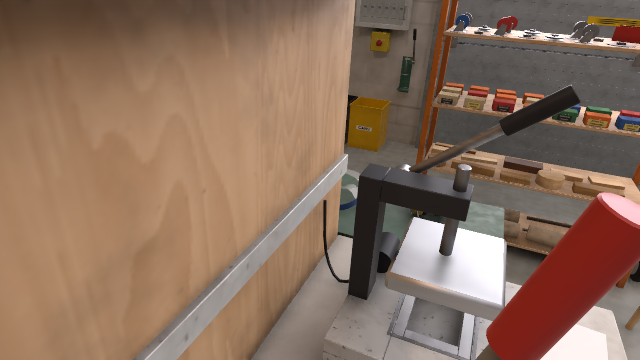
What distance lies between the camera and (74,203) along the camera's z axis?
0.353 m

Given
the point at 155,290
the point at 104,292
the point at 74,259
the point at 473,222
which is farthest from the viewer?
the point at 473,222

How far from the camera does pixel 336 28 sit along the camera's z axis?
82.1 cm

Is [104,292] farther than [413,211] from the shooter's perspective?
No

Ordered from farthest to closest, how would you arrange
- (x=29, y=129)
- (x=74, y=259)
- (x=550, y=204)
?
(x=550, y=204), (x=74, y=259), (x=29, y=129)

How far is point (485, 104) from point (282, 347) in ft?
6.872

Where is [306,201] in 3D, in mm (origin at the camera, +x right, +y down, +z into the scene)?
(-28, 45, 838)

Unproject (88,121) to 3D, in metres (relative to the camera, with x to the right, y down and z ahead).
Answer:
(-0.199, -0.050, 0.349)

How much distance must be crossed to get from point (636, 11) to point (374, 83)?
2.211 metres

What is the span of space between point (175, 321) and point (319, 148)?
474 mm

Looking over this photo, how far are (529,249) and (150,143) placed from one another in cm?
259.5

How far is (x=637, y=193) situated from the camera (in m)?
2.342

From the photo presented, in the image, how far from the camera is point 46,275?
13.52 inches

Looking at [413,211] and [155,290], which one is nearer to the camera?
[155,290]

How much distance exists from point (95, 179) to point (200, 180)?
0.505ft

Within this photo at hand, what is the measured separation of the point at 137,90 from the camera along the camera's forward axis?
15.36 inches

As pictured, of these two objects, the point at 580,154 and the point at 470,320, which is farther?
the point at 580,154

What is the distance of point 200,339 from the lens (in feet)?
1.951

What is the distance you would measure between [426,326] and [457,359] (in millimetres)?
105

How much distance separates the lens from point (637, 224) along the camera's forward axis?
6.82 inches

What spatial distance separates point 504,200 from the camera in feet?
10.814

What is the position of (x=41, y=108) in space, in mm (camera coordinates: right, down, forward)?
(-213, -55, 309)

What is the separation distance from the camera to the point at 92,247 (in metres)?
0.381
